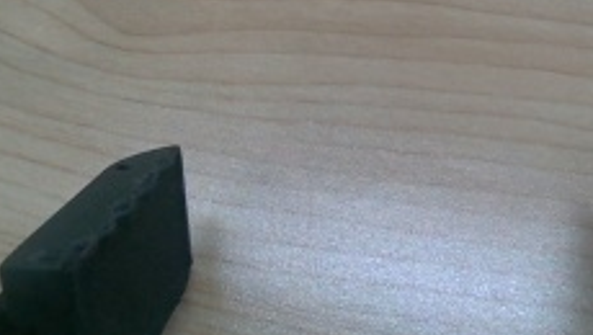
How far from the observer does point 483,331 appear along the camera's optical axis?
0.323ft

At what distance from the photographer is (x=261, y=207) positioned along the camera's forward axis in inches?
4.45

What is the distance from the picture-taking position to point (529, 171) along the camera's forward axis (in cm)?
11.0

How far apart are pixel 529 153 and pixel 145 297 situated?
79 millimetres

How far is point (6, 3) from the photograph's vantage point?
5.64 inches

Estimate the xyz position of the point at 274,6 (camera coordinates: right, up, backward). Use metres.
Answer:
(-0.005, 0.039, -0.135)

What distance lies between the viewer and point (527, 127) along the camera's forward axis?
115 millimetres

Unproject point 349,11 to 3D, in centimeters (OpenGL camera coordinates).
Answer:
(1.3, 3.7, -13.2)

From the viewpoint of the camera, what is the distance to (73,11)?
140 millimetres

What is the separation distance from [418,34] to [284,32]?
3.1cm

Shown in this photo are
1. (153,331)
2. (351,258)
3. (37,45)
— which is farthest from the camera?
(37,45)

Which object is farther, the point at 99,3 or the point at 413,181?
the point at 99,3

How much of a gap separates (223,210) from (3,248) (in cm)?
4.2

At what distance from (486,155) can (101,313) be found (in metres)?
0.078

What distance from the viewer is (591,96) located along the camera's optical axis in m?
0.116

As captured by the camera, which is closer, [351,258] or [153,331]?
[153,331]

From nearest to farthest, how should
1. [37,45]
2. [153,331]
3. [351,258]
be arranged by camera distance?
[153,331] < [351,258] < [37,45]

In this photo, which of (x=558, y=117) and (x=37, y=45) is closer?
(x=558, y=117)

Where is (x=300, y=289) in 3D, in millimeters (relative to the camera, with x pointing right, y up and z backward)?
(1, -23, -105)

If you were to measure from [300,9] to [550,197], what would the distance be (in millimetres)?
71

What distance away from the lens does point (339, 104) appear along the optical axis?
12.1cm

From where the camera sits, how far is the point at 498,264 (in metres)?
0.103
